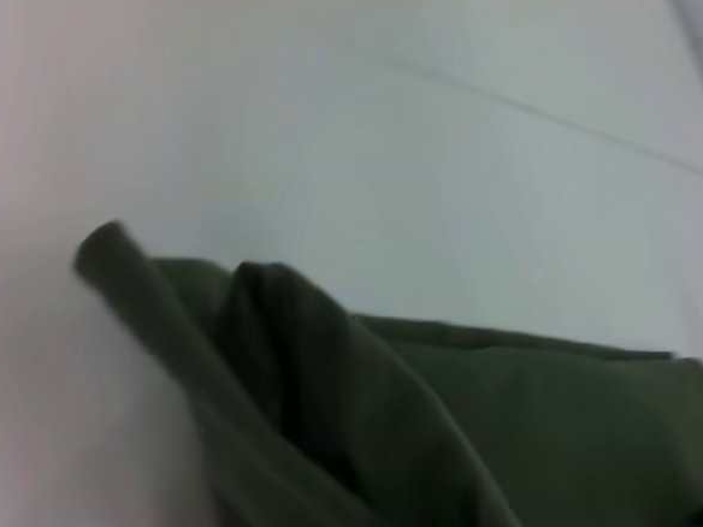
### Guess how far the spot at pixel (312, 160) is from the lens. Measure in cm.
about 37.2 centimetres

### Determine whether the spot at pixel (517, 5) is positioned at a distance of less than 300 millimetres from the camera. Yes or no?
no

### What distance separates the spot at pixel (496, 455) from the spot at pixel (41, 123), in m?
about 0.253 metres

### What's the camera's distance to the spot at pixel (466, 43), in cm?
about 53.3 centimetres

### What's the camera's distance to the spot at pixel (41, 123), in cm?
about 27.8 centimetres

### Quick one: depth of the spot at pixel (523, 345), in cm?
about 41.9 centimetres

